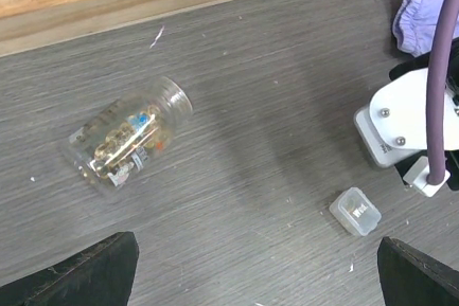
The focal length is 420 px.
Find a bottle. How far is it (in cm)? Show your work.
Location: (109, 150)
Edges: (81, 172), (183, 92)
Size in pixels = √((183 − 81)² + (172 − 92)²) = 130 px
True size ≈ 9.6 cm
Depth = focal length × true size / size in pixels = 420 × 9.6 / 130 = 31.0 cm
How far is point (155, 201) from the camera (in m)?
0.34
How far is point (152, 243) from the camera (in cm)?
33.0
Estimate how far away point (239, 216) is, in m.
0.36
